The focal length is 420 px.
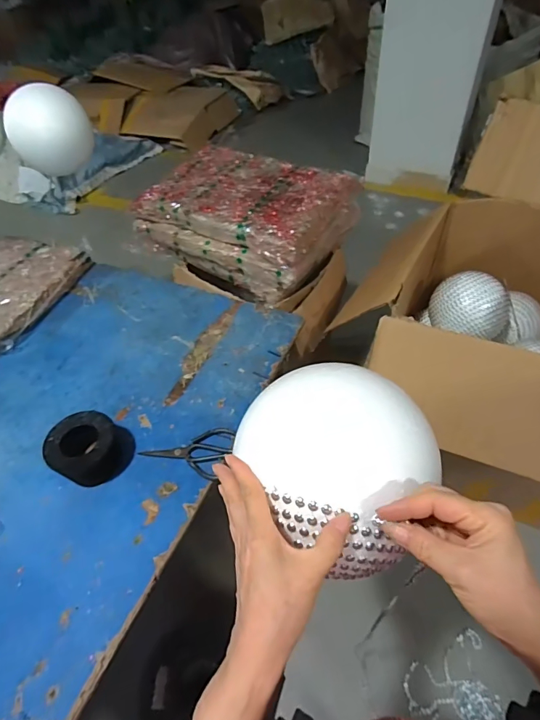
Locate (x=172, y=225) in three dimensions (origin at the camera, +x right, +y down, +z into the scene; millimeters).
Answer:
(-269, -372, 1147)

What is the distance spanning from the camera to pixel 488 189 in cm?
127.2

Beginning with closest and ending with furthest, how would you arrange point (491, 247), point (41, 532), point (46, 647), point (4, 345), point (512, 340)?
point (46, 647), point (41, 532), point (4, 345), point (512, 340), point (491, 247)

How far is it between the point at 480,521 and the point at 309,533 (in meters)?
0.123

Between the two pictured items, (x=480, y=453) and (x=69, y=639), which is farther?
(x=480, y=453)

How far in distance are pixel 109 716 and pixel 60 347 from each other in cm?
91.8

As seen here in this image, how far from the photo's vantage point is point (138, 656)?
1.039 meters

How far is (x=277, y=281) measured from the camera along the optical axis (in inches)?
40.17

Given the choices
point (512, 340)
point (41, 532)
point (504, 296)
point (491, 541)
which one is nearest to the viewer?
point (491, 541)

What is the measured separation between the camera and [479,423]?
0.868 m

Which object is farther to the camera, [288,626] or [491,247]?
[491,247]

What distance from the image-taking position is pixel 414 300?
1427 millimetres

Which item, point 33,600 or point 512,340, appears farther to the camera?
point 512,340

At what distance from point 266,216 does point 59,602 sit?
2.911 feet

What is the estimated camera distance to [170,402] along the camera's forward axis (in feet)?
2.756

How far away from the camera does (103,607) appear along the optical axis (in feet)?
1.992

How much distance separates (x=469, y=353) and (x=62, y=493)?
32.24 inches

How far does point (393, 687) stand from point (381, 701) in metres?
0.046

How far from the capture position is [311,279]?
112.9 centimetres

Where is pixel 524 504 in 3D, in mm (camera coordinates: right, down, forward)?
(819, 464, 1339)

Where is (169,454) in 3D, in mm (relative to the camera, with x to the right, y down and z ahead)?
(-183, 173, 757)

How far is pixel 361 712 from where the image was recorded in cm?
106.3

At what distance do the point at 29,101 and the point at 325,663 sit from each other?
1.588 m
